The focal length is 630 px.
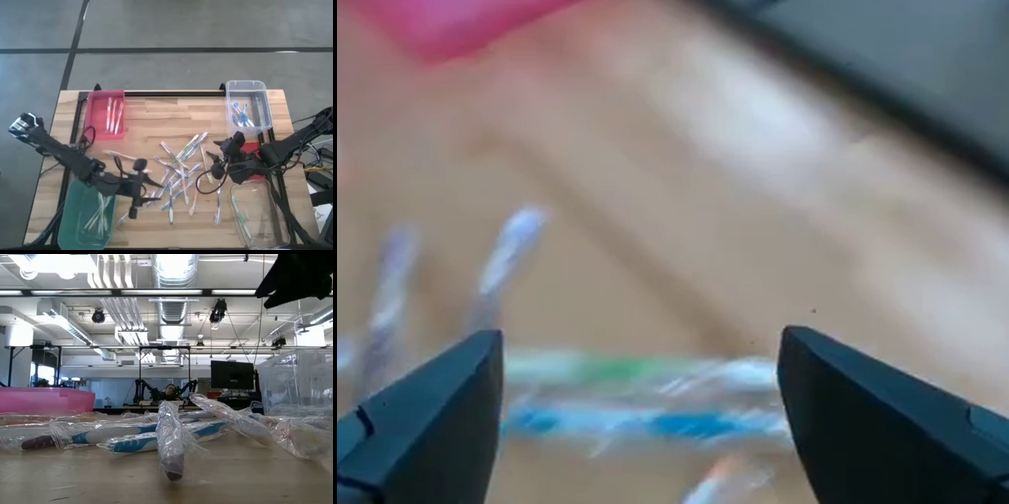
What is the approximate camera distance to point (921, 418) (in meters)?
0.077

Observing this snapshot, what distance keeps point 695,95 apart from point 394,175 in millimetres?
231

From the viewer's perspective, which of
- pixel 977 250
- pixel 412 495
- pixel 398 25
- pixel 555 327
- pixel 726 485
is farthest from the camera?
pixel 398 25

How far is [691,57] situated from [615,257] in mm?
223

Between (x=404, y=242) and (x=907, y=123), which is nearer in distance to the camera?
(x=404, y=242)

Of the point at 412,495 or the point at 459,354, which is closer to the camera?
the point at 412,495

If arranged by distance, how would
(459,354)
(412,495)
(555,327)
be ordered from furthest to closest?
1. (555,327)
2. (459,354)
3. (412,495)

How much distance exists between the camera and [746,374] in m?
0.323

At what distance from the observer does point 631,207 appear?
1.335ft

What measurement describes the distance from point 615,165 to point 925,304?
8.28 inches

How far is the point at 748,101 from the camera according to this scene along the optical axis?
0.491 meters

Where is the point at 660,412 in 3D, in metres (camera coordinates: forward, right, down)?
(0.311, -0.007, 0.079)

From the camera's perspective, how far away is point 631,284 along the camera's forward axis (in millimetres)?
368

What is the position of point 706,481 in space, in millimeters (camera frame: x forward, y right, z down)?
(297, 15, 107)

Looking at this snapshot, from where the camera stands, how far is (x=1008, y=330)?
14.85 inches

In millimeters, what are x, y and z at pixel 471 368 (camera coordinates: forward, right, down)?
(84, -28, 16)

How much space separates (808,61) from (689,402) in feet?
1.058

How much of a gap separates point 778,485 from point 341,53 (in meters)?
0.456

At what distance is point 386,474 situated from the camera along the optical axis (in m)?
0.057

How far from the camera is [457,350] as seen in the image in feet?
0.300

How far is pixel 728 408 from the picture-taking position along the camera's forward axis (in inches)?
12.39

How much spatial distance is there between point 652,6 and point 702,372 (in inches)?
14.69

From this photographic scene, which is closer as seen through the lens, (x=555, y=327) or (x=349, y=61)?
(x=555, y=327)
